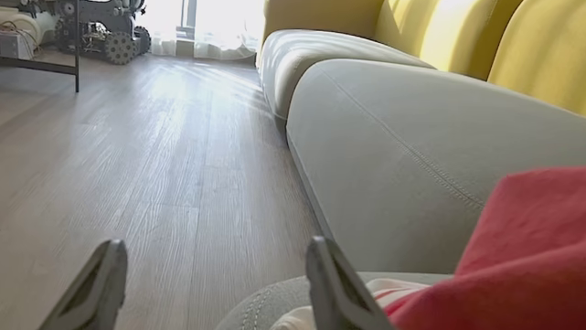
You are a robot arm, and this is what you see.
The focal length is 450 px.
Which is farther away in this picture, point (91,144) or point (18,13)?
point (18,13)
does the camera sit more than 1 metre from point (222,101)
Yes.
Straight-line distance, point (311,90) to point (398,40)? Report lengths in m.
1.12
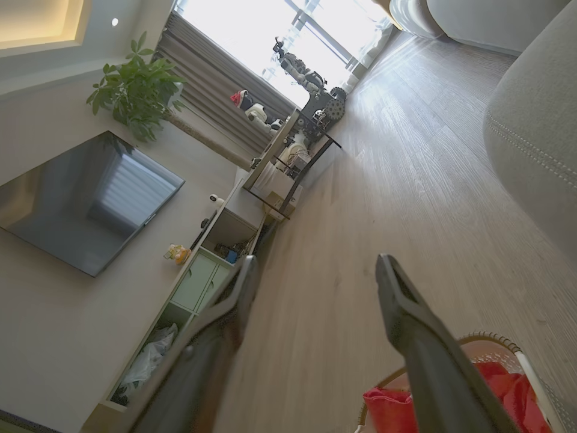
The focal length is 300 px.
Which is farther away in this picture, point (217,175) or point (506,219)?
point (217,175)
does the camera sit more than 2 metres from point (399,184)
No.
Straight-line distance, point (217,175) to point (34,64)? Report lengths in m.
1.87
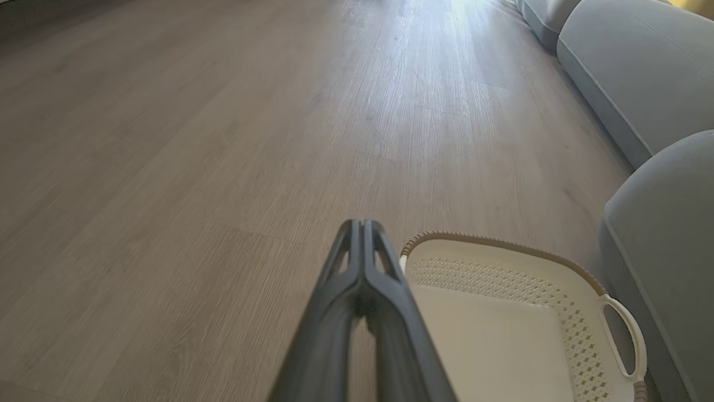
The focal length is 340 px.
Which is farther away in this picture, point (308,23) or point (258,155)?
point (308,23)
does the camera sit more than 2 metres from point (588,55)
No.
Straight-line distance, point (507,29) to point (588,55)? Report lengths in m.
0.80
